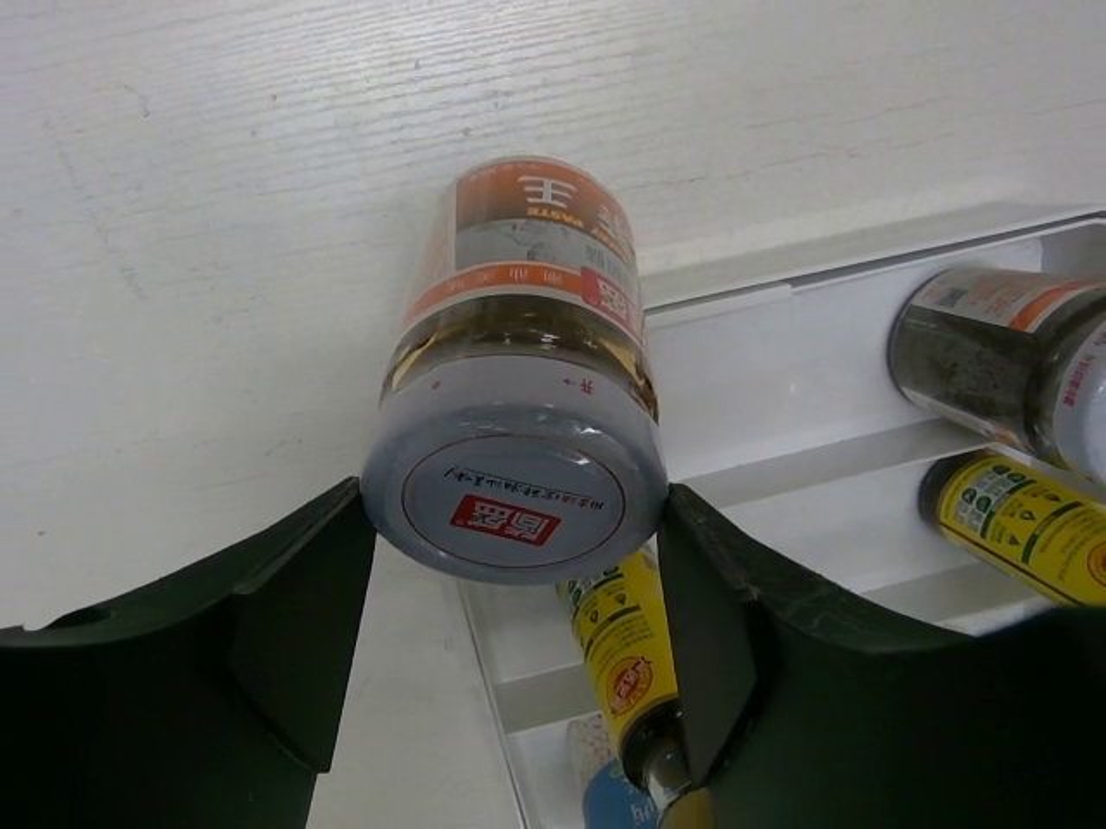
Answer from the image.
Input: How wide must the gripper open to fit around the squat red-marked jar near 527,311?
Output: ~5.5 cm.
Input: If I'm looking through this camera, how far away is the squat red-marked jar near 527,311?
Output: ~13.2 cm.
